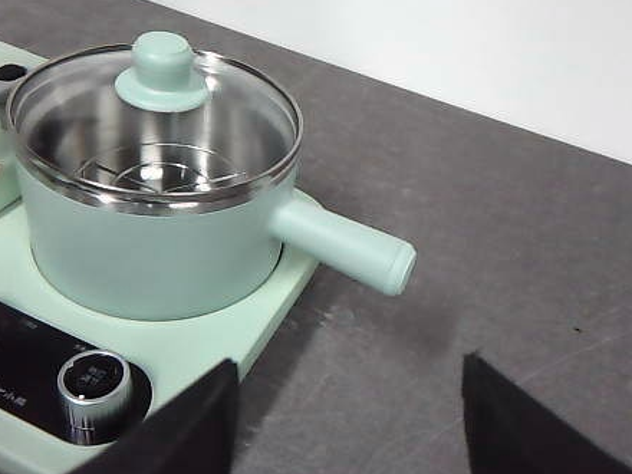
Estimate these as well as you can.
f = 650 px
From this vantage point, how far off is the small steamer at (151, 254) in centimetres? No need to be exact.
34
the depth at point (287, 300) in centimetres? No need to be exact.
41
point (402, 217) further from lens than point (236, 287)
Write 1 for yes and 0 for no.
1
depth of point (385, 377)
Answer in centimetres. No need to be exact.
44
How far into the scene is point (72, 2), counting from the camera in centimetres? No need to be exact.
79
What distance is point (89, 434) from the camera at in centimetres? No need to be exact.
32
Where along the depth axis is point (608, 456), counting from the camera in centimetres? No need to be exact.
8
